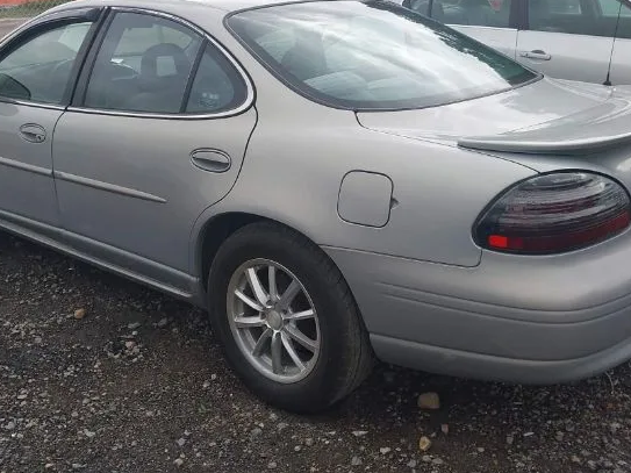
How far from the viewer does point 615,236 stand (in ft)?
7.66

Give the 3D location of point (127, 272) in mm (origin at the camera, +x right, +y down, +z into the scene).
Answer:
(-842, 160, 3350)

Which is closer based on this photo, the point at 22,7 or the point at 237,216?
the point at 237,216

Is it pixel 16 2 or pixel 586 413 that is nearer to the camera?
pixel 586 413

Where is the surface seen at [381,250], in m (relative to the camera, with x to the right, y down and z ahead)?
(0.21, 0.04, 2.36)

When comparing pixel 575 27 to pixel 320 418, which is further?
pixel 575 27

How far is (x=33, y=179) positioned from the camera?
3.59m

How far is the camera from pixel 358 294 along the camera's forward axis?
2.46 metres

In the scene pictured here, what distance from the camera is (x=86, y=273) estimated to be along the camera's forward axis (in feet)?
13.5

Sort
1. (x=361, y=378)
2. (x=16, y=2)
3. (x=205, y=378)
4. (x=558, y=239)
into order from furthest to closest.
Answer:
1. (x=16, y=2)
2. (x=205, y=378)
3. (x=361, y=378)
4. (x=558, y=239)

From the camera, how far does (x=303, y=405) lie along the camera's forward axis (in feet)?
8.97

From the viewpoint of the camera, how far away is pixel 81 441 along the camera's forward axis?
107 inches

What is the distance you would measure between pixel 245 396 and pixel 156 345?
618 mm

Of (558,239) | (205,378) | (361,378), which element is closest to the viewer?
(558,239)

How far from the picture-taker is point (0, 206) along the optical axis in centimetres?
388

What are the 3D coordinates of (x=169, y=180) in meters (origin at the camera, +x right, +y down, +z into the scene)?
(-0.58, -0.22, 2.95)

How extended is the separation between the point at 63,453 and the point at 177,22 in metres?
1.76

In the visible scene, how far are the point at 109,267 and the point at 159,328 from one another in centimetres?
37

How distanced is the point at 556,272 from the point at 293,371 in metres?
1.06

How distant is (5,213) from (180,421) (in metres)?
1.73

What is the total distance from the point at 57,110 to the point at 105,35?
0.42 m

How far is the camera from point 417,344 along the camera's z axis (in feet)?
7.95

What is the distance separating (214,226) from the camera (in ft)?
9.44
